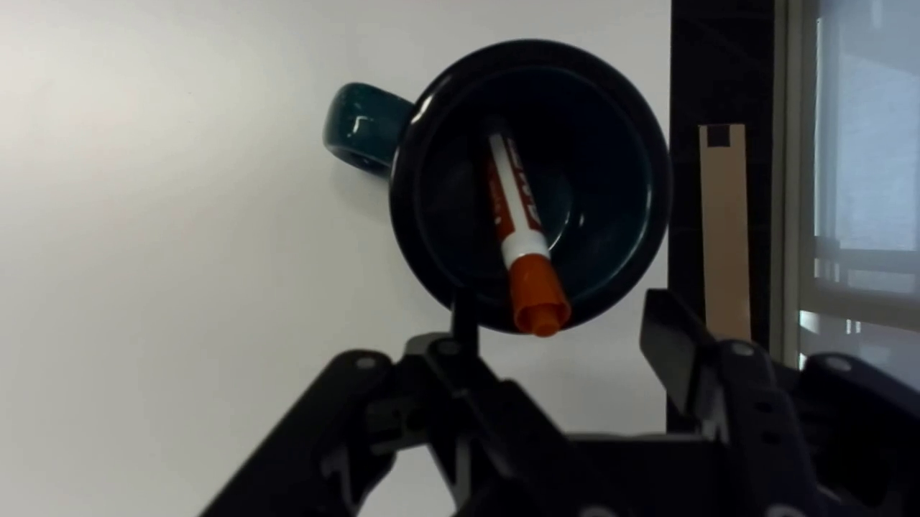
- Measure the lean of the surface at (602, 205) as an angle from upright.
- About 11 degrees
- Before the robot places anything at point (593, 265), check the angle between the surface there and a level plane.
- About 75 degrees
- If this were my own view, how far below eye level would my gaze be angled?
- About 82 degrees
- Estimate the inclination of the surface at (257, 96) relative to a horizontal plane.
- About 0 degrees
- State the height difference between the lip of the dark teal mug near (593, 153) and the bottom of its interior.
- About 0.072 metres
